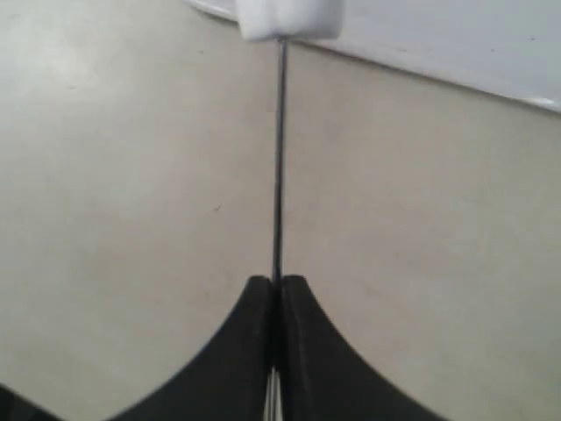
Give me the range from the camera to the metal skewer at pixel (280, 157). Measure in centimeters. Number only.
23.4
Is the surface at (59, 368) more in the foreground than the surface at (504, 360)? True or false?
False
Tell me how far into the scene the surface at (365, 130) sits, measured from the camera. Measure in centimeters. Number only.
22.4
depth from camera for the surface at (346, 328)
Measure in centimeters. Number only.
22.7
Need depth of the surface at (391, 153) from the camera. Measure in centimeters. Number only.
22.1
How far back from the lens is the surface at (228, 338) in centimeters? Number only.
8.4
